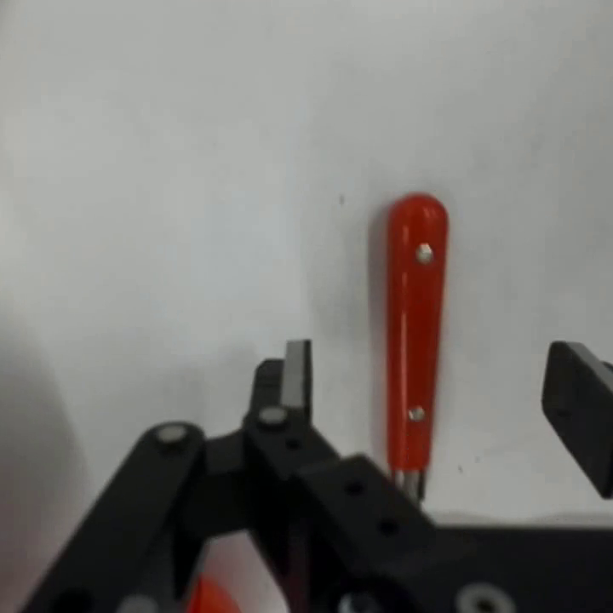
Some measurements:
[request] I'd like the distance from the camera to the red handle seen at (417, 214). Roughly is fine. Tell me briefly.
[reply] 18 cm.
[request] width check, the red handle seen at (417, 214) vs 3 cm: is it wider
Return a boolean.
[reply] false
[request] Sanity check: how long is the red handle seen at (417, 214) really? Roughly is fine. Answer in a sentence.
[reply] It's 9 cm long.
